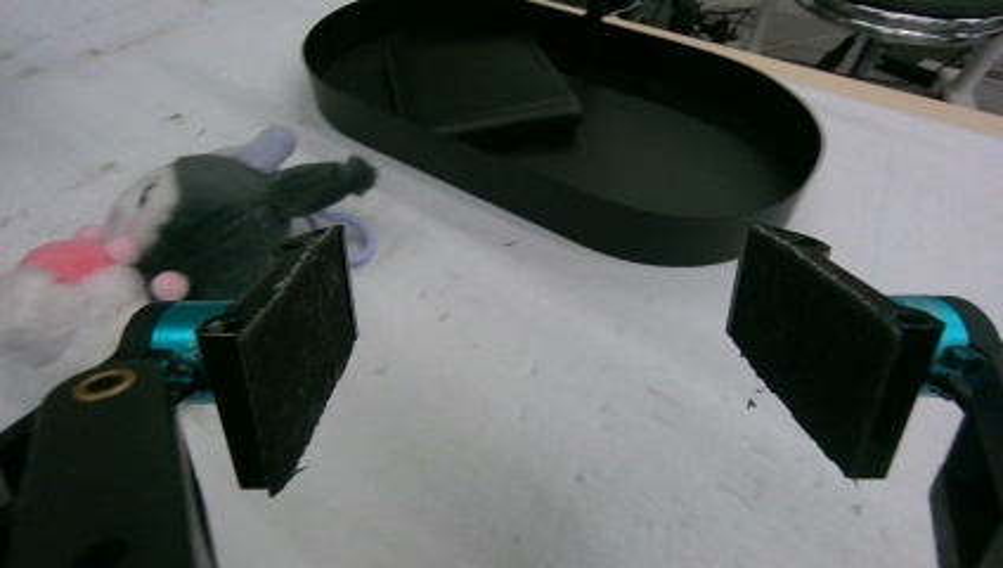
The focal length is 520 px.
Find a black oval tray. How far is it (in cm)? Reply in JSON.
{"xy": [687, 159], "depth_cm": 28.0}
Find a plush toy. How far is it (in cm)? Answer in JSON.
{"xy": [206, 214], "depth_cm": 17.1}
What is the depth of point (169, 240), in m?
0.167
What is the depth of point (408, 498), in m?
0.162
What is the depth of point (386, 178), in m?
0.266
